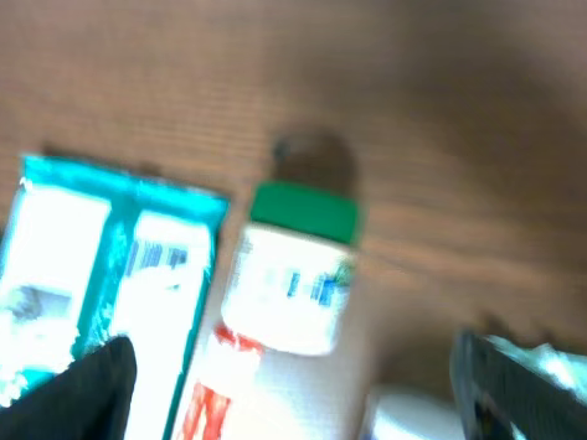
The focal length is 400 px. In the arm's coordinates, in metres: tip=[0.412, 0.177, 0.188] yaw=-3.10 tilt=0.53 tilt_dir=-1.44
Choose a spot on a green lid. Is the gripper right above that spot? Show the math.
Green lid: pixel (292, 206)
Where the gripper would land: (300, 306)
Error right in the image ≈ -0.005 m
Error up in the image ≈ 0.055 m
Image right, in the arm's axes = (cos(yaw), sin(yaw)) = (cos(-3.10), sin(-3.10)) = (-0.999, -0.042)
Image up, in the arm's axes = (-sin(yaw), cos(yaw)) = (0.042, -0.999)
Move = error right × image right + error up × image up = -0.005 × (-0.999, -0.042) + 0.055 × (0.042, -0.999) = (0.007, -0.055) m
Goal = tip + move = (0.412, 0.177) + (0.007, -0.055) = (0.419, 0.122) m
Distance to move = √(0.007² + (-0.055)²) = 0.055 m
Lined up (within 0.02 m)? 0.055 ≥ 0.02, so no
